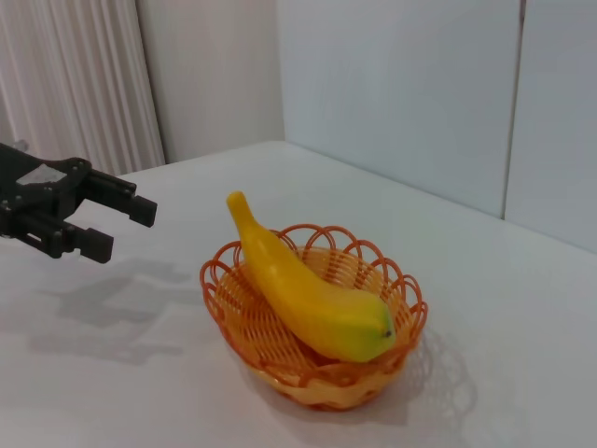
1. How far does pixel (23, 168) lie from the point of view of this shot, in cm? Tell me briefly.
In camera coordinates, pixel (23, 168) has a depth of 40 cm.
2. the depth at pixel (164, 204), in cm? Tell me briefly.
Pixel (164, 204) has a depth from the camera of 65 cm.
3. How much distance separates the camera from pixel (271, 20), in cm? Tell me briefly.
The distance from the camera to pixel (271, 20) is 96 cm.
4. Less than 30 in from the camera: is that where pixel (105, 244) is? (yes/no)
Yes
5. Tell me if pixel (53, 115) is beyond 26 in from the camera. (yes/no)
Yes
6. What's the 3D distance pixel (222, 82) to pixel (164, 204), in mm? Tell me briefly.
The direct distance between pixel (222, 82) and pixel (164, 204) works out to 613 mm.
